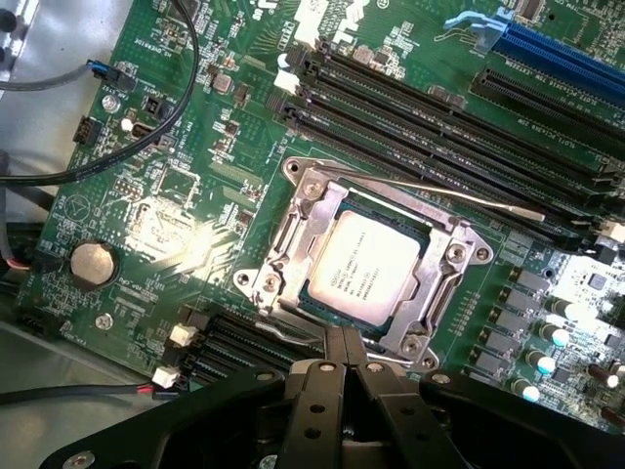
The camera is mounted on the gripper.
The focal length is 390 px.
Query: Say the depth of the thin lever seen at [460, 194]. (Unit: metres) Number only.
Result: 0.167
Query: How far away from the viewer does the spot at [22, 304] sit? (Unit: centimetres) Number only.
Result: 18.1
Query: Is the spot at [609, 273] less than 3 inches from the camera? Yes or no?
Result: no
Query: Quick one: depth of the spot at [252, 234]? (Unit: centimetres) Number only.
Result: 17.5
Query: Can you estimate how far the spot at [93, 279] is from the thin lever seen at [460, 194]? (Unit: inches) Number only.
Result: 6.7
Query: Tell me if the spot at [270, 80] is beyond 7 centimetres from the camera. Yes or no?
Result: yes
